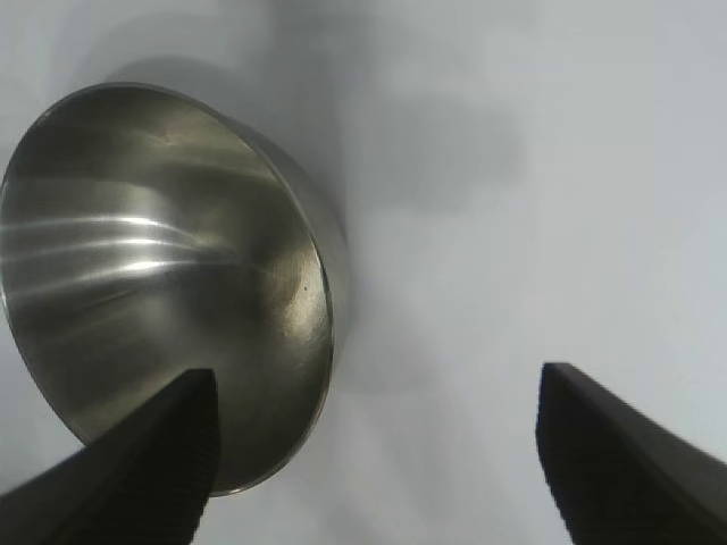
Input: Say which is more distant from the camera: the spot at (309, 191) or the spot at (135, 275).
Output: spot at (135, 275)
Input: Looking from the camera, how much further away is the spot at (637, 263) than the spot at (194, 450)? Measure in millimetres. Just the number.
Output: 183
Input: What depth does the camera see the spot at (400, 360) at? Measure in millimetres. Just the number.
Output: 341
Input: What distance is the spot at (214, 335) from the camera at? Measure in millimetres. Just the number.
Output: 376
Input: How far into the scene is the spot at (31, 268), counting from the camera? Measure in millimetres. Just the number.
Output: 332
